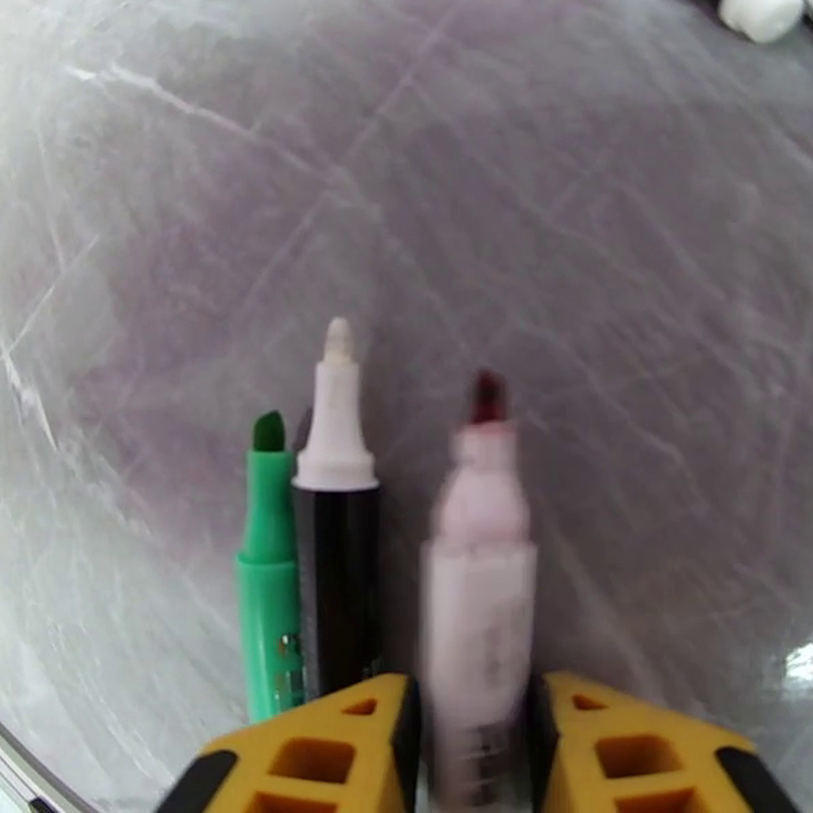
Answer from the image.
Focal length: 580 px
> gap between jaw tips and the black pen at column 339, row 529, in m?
0.039 m.
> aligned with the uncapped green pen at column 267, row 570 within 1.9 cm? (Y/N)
N.
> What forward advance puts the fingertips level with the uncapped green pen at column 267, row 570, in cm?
1.2 cm.
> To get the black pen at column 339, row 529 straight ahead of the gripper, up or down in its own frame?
Up.
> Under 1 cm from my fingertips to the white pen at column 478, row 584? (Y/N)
N.
